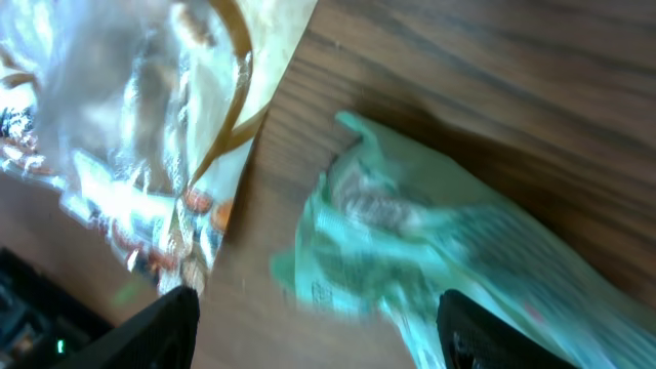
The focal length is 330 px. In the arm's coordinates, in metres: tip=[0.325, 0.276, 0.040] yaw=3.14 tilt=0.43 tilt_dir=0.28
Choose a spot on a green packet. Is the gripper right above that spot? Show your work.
Green packet: pixel (411, 234)
Where the gripper would land: (353, 252)
Gap right in the image ≈ 0.018 m
Gap up in the image ≈ 0.013 m
Image right, in the arm's axes = (cos(yaw), sin(yaw)) = (cos(3.14), sin(3.14)) = (-1.000, 0.002)
Image up, in the arm's axes = (-sin(yaw), cos(yaw)) = (-0.002, -1.000)
Move = gap right · image right + gap up · image up = 0.018 · (-1.000, 0.002) + 0.013 · (-0.002, -1.000) = (-0.018, -0.013) m
Target = tip + move = (0.325, 0.276) + (-0.018, -0.013) = (0.307, 0.263) m
Distance to move = √((-0.018)² + (-0.013)²) = 0.022 m
Lined up (within 0.02 m)? 0.022 ≥ 0.02, so no
